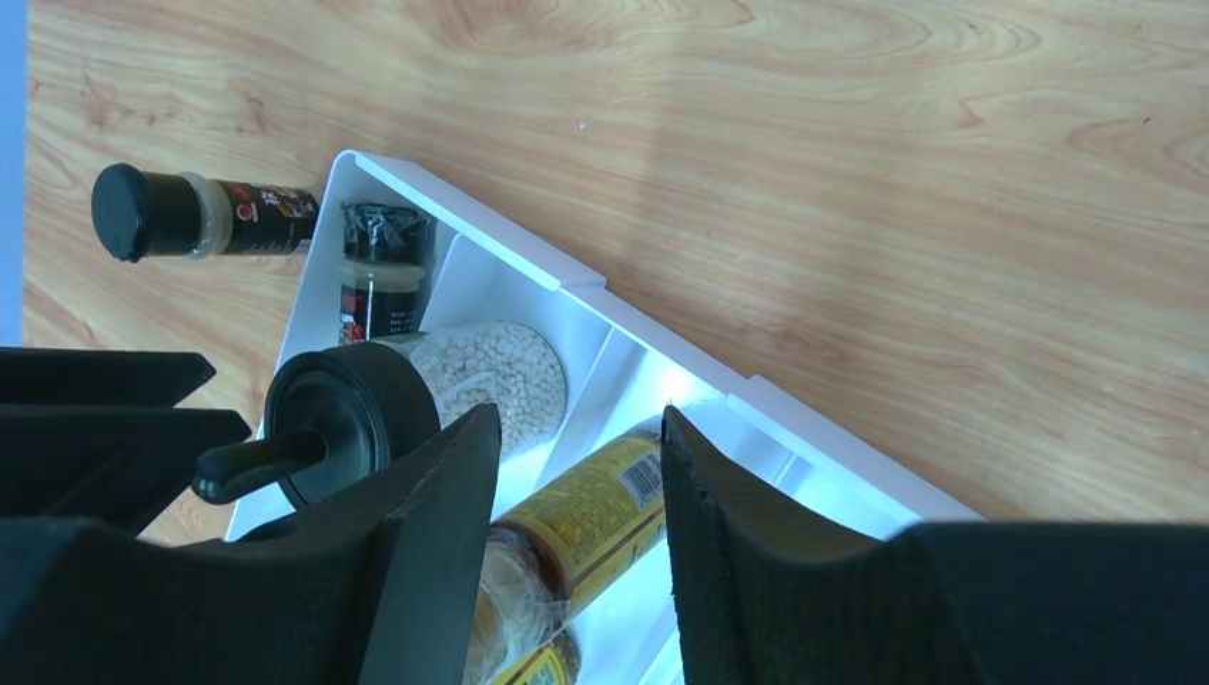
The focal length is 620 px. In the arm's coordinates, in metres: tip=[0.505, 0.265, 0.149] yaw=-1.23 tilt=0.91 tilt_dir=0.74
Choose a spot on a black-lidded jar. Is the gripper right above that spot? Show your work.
Black-lidded jar: pixel (183, 214)
Spot straight below the gripper: (683, 383)
Gap right in the image: about -0.213 m
Gap up in the image: about 0.068 m
Image right, in the arm's axes = (cos(yaw), sin(yaw)) = (cos(-1.23), sin(-1.23)) = (0.334, -0.942)
Image up, in the arm's axes = (-sin(yaw), cos(yaw)) = (0.942, 0.334)
Move = gap right * image right + gap up * image up = -0.213 * (0.334, -0.942) + 0.068 * (0.942, 0.334) = (-0.007, 0.223) m
Target = tip + move = (0.505, 0.265) + (-0.007, 0.223) = (0.498, 0.488) m
Distance to move = sqrt((-0.007)^2 + 0.223^2) = 0.223 m
Lined up (within 0.02 m)? 0.223 >= 0.02, so no
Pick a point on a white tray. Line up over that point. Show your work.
White tray: pixel (811, 445)
Spot straight below the gripper: (683, 383)
Gap right in the image: about 0.044 m
Gap up in the image: about -0.018 m
Image right, in the arm's axes = (cos(yaw), sin(yaw)) = (cos(-1.23), sin(-1.23)) = (0.334, -0.942)
Image up, in the arm's axes = (-sin(yaw), cos(yaw)) = (0.942, 0.334)
Move = gap right * image right + gap up * image up = 0.044 * (0.334, -0.942) + (-0.018) * (0.942, 0.334) = (-0.002, -0.047) m
Target = tip + move = (0.505, 0.265) + (-0.002, -0.047) = (0.503, 0.218) m
Distance to move = sqrt((-0.002)^2 + (-0.047)^2) = 0.047 m
Lined up to begin with (within 0.02 m)? 0.047 >= 0.02, so no
